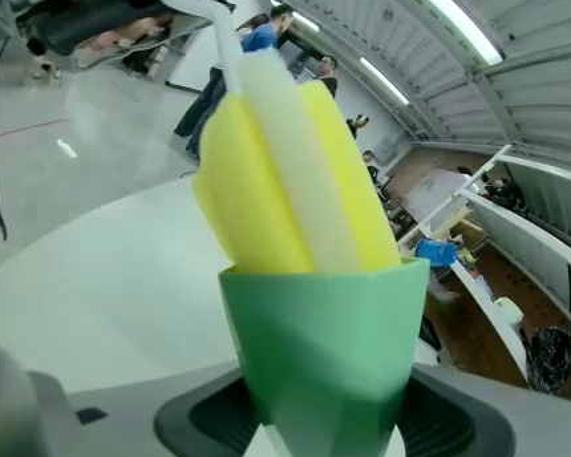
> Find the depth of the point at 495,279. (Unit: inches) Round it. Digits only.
39
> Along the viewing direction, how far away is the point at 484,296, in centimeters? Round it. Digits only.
57
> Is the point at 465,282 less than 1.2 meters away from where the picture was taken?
yes
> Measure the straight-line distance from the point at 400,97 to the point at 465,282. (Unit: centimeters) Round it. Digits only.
396
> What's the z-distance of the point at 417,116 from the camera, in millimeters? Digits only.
3876
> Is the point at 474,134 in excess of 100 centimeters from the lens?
yes
